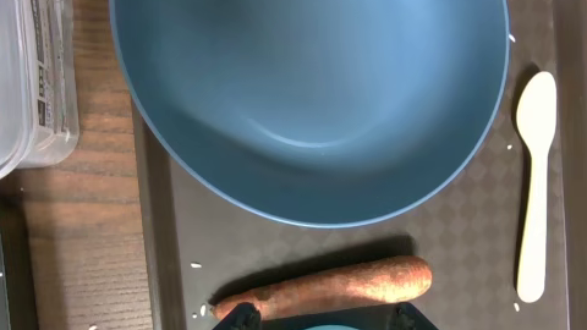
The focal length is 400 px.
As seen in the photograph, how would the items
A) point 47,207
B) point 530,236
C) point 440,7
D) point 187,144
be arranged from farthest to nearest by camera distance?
1. point 530,236
2. point 440,7
3. point 47,207
4. point 187,144

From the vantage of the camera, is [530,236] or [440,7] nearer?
[440,7]

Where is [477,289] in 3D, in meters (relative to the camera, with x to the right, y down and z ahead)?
(0.128, 0.086, 0.262)

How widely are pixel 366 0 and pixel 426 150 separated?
101 millimetres

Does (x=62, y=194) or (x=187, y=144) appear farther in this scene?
(x=62, y=194)

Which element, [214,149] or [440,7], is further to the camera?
[440,7]

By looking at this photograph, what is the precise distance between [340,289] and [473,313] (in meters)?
0.11

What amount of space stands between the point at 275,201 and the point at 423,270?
0.10 metres

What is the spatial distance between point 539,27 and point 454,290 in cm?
19.7

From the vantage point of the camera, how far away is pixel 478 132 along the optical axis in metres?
0.21

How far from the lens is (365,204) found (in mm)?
208

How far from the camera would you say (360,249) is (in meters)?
0.25

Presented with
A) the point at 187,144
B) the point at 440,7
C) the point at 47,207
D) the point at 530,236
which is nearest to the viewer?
the point at 187,144

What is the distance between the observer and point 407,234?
9.94 inches

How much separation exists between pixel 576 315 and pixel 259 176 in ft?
0.86

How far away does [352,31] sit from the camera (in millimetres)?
246

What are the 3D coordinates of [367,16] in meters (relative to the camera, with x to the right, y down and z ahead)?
(0.046, -0.092, 0.248)

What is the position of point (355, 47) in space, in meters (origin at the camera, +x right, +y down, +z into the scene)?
(0.039, -0.073, 0.246)

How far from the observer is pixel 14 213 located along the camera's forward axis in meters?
0.21

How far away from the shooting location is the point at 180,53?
218 millimetres

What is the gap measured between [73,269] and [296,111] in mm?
149

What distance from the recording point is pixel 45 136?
0.550 feet

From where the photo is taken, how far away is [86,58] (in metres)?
0.22
